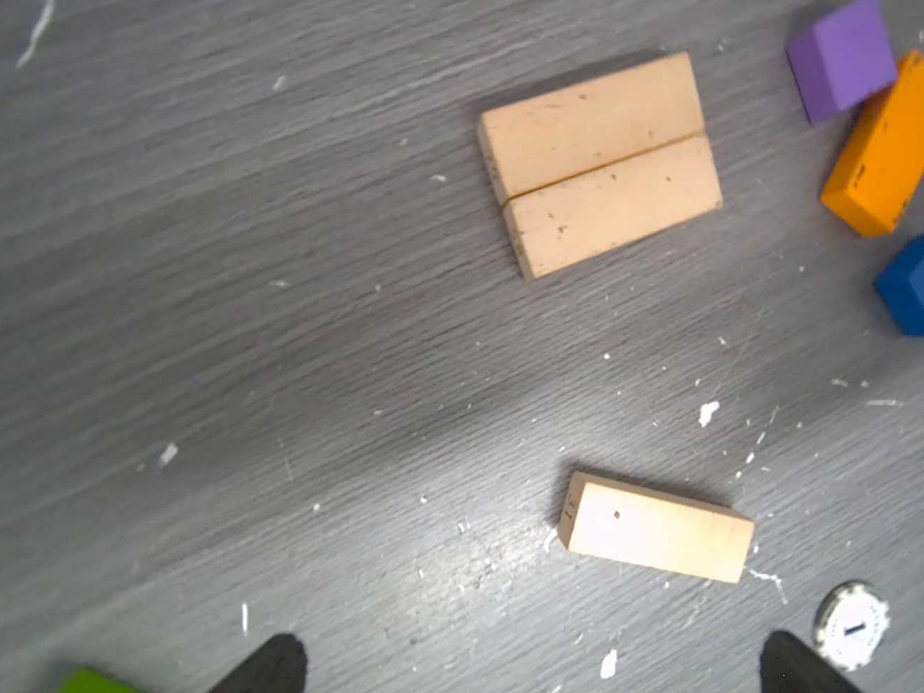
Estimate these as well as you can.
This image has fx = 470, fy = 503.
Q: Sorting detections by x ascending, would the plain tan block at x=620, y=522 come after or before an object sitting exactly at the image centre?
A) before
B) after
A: B
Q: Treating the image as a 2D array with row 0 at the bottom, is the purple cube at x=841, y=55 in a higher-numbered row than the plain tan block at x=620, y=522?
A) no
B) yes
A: B
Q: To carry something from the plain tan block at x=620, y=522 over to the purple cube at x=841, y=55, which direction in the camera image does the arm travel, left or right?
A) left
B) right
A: B
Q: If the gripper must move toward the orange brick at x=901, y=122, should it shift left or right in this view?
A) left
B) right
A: B
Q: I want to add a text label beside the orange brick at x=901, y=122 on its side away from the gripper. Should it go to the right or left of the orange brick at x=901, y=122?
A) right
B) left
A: A
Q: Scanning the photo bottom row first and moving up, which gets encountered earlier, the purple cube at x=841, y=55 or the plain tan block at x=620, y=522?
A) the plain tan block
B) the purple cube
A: A
